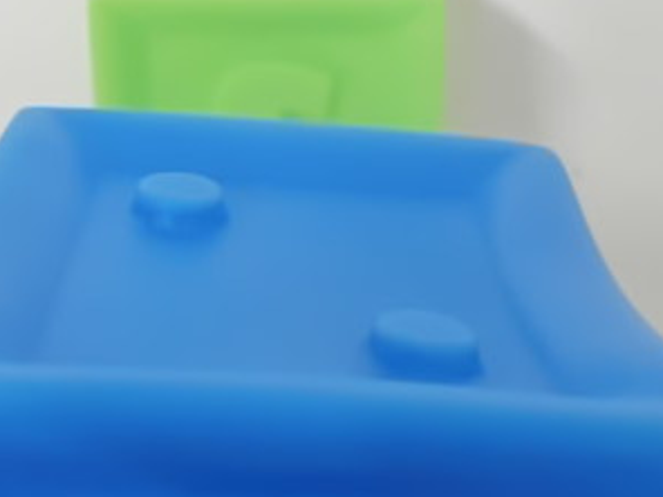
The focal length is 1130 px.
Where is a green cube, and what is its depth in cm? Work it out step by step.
Pixel: (314, 30)
Endpoints: (92, 27), (441, 35)
Size in the image = √((441 - 92)² + (35 - 27)²) = 349 px
Real size ≈ 5.1 cm
Depth = focal length · real size / size in the image = 1130 · 5.1 / 349 = 16.5 cm
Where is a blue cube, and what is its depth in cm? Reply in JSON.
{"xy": [45, 433], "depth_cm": 6.6}
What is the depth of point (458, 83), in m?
0.22
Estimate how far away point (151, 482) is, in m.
0.07
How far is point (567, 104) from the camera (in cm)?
22.3
